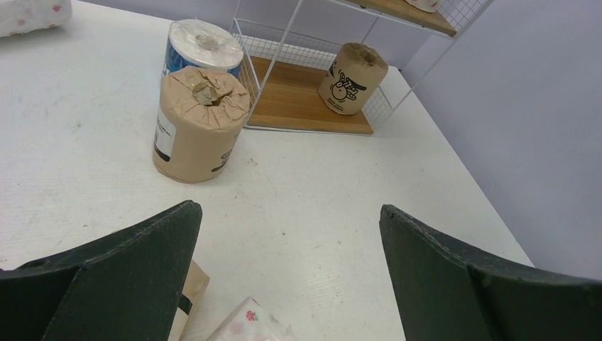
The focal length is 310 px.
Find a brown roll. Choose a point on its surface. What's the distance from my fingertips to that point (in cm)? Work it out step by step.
Where the fingertips would meet: pixel (288, 209), depth ≈ 14.9 cm
Brown roll: pixel (204, 101), depth ≈ 38.2 cm
Ahead = object depth - fingertip depth = 38.2 - 14.9 = 23.3 cm
Right of the fingertips ≈ -11.3 cm
Down from the fingertips ≈ -10.8 cm
Total distance = √(ahead² + right² + down²) = √(23.3² + (-11.3)² + (-10.8)²) = 28.1 cm
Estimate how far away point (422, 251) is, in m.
0.10
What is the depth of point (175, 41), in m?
0.42
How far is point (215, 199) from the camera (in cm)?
42.6
